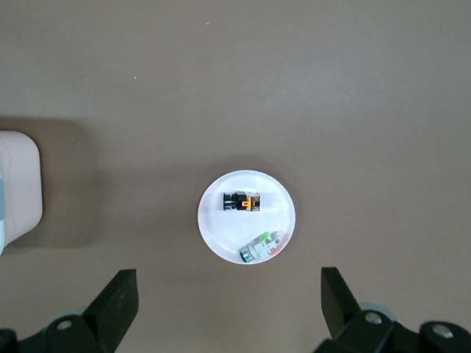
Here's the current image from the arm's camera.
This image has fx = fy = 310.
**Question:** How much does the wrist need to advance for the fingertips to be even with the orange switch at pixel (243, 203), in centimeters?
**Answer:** about 39.6 cm

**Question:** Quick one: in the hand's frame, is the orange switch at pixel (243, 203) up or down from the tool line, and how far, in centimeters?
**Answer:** 6.4 cm down

